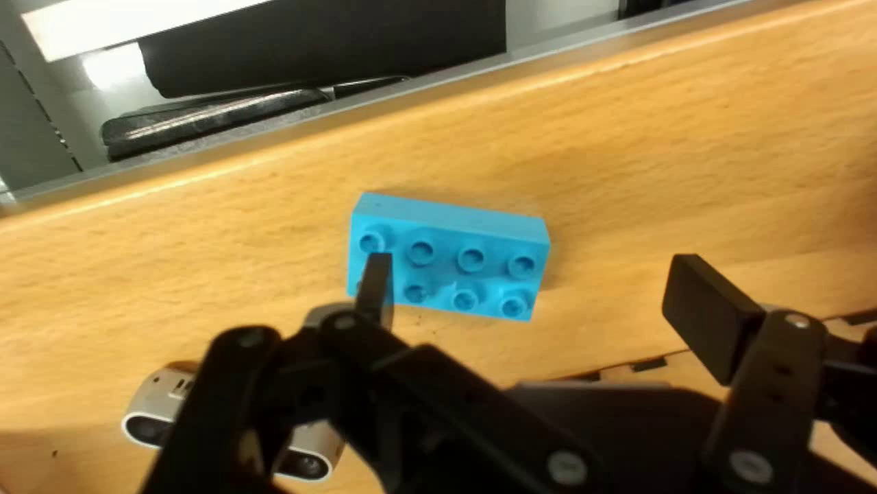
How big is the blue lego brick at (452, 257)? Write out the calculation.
True span ≈ 6.9 cm
Edges: (349, 243), (543, 271)
Apparent span = √((543 − 349)² + (271 − 243)²) = 196 px
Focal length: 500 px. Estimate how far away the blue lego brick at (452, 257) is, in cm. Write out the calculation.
Depth = focal length × true span / apparent span = 500 × 6.9 / 196 = 17.6 cm
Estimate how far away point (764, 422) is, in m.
0.08
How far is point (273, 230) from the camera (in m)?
0.20
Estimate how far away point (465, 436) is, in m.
0.08
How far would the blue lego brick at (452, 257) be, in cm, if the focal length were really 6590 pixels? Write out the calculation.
Depth = focal length × true span / apparent span = 6590 × 6.9 / 196 = 232.0 cm
